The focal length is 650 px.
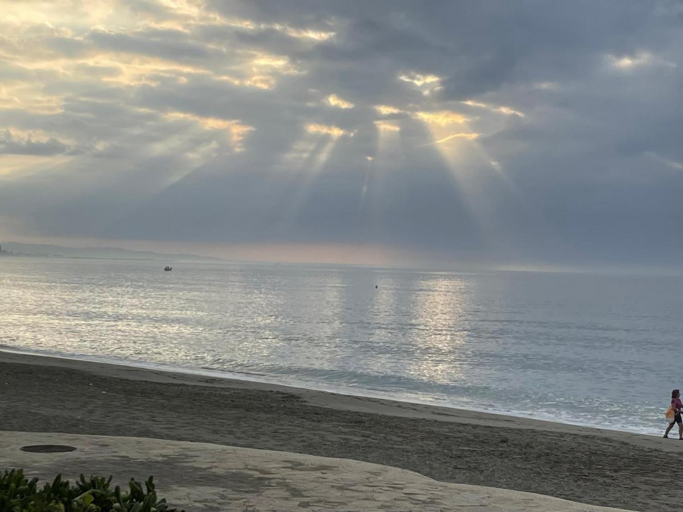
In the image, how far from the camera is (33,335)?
47531 millimetres

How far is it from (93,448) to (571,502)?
7.31 meters

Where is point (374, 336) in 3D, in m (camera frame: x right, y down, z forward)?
(2.96, 7.29, 58.59)

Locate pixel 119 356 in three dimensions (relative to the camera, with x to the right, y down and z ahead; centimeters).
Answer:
(-1338, 606, 3906)

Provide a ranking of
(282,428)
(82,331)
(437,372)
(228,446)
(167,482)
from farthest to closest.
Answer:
(82,331), (437,372), (282,428), (228,446), (167,482)

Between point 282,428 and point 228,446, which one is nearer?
point 228,446

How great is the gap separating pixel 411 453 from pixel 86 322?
51393 mm

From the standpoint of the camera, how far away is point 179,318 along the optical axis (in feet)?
222

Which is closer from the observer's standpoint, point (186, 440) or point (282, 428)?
point (186, 440)

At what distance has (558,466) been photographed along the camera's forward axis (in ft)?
44.3

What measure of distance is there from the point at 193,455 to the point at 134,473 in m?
1.37

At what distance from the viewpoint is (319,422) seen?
16.6 meters

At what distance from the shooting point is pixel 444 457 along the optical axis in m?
13.3

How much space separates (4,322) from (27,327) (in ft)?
18.1

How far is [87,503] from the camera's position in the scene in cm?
527

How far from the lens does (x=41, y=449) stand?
1005 cm

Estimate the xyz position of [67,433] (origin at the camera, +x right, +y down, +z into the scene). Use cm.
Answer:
(-541, 350, 1278)

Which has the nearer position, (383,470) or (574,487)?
(383,470)

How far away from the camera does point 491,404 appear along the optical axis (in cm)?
2870

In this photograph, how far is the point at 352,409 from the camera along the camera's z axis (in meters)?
20.7

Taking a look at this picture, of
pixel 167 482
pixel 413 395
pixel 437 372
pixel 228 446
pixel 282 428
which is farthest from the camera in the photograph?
pixel 437 372

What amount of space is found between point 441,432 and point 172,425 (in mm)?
6710

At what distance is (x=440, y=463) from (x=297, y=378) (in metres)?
22.3
